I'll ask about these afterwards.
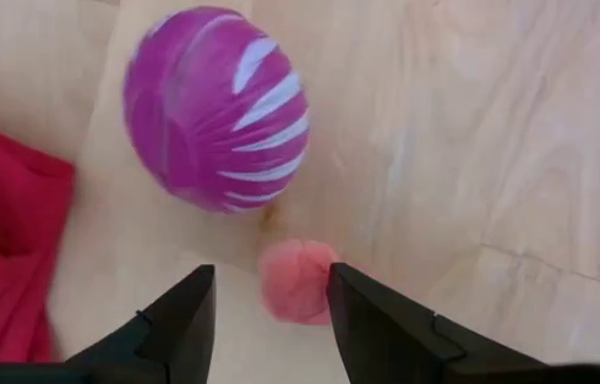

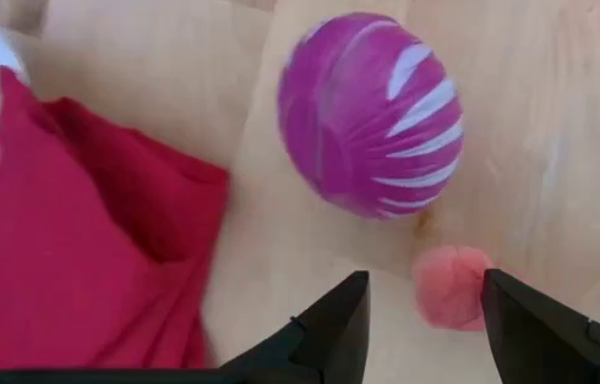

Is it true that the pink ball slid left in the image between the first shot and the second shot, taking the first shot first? No
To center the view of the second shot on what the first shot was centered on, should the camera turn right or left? Right
